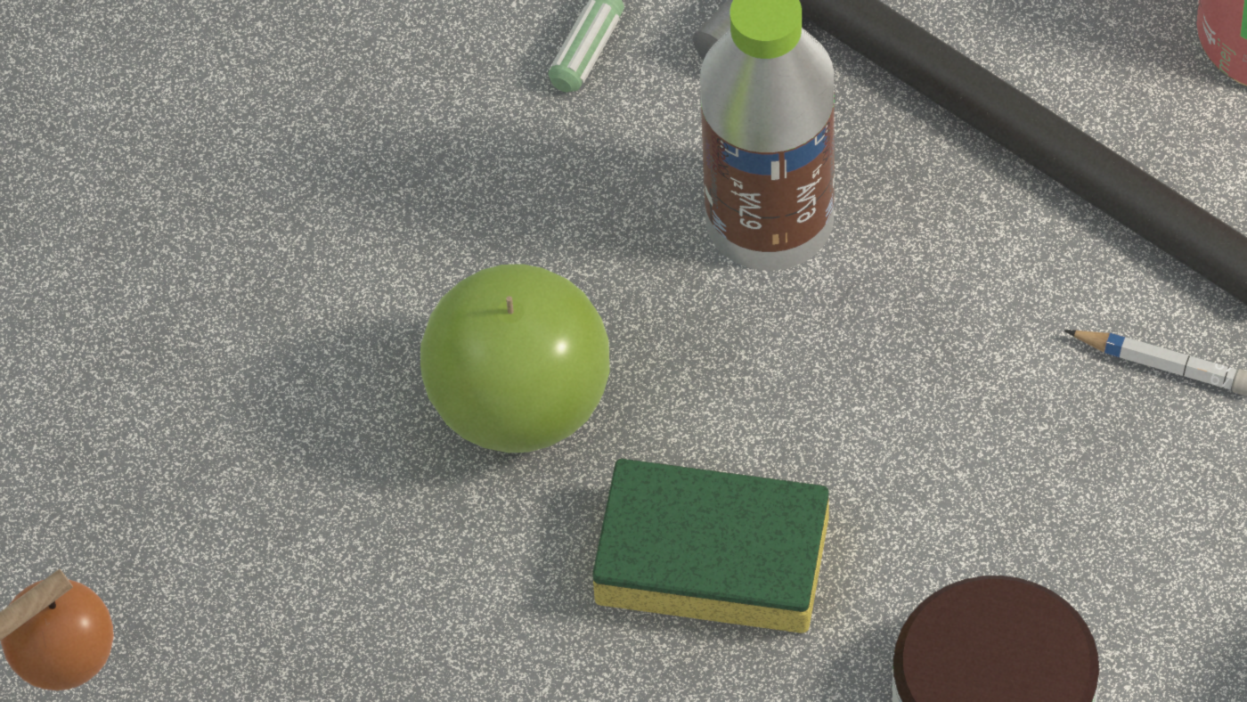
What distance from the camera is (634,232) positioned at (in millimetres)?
2254

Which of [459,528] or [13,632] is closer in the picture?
[13,632]

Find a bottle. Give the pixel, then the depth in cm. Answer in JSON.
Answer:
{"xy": [768, 137], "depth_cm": 215.3}

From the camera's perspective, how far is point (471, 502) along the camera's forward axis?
2.184 m

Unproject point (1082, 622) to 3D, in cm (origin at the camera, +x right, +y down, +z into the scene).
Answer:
(19.0, 11.2, 210.6)

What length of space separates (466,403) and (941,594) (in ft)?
0.710

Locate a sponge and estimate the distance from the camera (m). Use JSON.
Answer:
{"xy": [711, 545], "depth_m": 2.139}

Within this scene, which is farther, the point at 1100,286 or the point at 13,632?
the point at 1100,286

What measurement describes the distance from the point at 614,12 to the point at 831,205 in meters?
0.148

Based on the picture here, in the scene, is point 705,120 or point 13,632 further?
point 705,120

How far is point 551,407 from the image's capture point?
2.147 meters

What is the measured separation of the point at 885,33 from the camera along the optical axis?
227.7cm

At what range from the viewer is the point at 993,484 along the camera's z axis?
218.0cm

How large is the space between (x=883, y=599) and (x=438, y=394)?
0.207m

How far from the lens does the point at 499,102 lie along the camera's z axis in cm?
229.4

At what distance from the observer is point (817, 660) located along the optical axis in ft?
7.012

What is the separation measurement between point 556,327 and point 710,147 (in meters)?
0.109

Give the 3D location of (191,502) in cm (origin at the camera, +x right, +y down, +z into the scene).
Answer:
(-18.6, 6.5, 218.9)

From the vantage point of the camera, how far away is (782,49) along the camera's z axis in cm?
212.5
